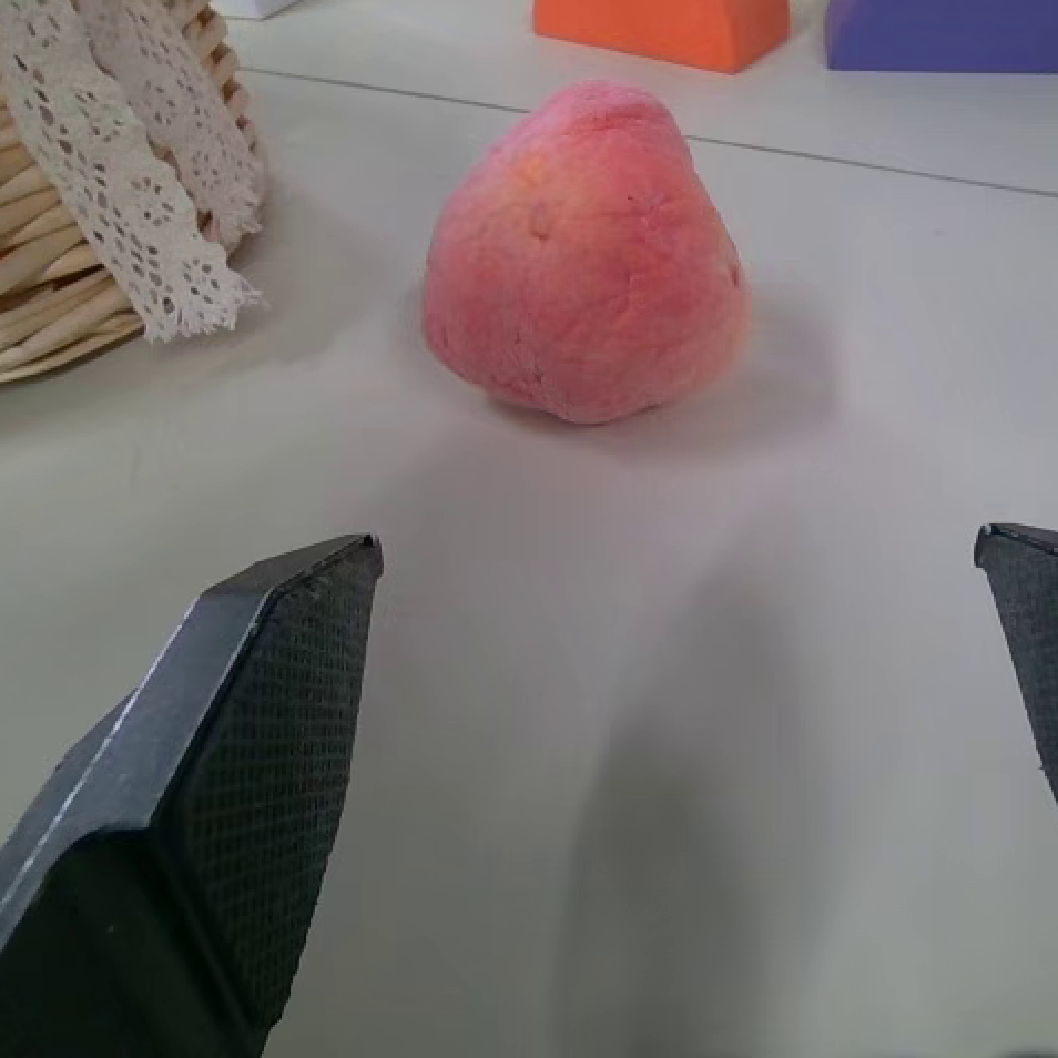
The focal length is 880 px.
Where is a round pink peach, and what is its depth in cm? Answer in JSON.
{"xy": [588, 287], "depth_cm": 16.0}
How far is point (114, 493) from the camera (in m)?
0.195
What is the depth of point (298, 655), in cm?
7.6
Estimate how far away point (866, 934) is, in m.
0.117
